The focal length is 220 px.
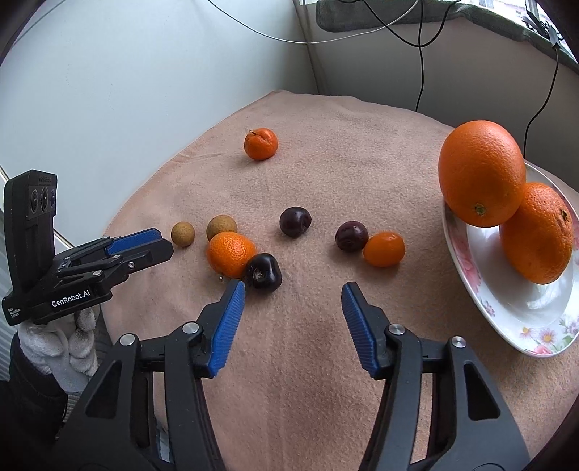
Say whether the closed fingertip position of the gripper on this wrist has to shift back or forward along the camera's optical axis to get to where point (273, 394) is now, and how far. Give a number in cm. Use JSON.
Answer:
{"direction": "back", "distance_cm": 1.9}

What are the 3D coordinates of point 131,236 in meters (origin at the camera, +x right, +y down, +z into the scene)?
(-0.159, 0.008, 0.181)

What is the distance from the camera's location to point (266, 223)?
199 millimetres

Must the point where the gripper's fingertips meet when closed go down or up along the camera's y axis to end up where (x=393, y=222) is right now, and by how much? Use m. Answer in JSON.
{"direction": "up", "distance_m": 0.041}

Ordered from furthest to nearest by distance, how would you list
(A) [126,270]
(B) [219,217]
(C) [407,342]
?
(B) [219,217], (A) [126,270], (C) [407,342]

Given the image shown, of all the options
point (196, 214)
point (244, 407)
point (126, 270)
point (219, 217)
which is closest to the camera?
point (244, 407)

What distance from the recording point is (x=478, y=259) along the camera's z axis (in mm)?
112

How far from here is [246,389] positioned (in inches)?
4.49

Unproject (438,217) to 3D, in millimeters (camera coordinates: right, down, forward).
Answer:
(121, -9, 154)

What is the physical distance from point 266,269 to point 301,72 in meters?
0.494

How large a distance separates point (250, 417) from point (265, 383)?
2.7 centimetres

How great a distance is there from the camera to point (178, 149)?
0.325 m

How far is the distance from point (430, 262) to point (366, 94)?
42.9cm

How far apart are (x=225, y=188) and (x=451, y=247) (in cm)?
22.7

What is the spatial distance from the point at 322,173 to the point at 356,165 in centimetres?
3.7

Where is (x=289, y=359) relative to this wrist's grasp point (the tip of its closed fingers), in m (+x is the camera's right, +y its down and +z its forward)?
(-0.002, 0.045, -0.007)

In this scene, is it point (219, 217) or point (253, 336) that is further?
point (219, 217)

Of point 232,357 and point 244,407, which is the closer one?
point 244,407

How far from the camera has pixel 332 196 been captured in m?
0.198

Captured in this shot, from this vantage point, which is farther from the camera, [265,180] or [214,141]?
[214,141]

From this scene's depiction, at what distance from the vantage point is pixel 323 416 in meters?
0.095

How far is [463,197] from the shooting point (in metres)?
0.095

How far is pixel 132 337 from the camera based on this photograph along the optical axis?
0.062 metres

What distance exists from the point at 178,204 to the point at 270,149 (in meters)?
0.133

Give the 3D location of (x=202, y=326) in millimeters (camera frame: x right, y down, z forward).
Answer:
(-34, 37, 74)

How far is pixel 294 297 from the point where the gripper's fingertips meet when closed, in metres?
0.022

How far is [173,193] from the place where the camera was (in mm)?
273
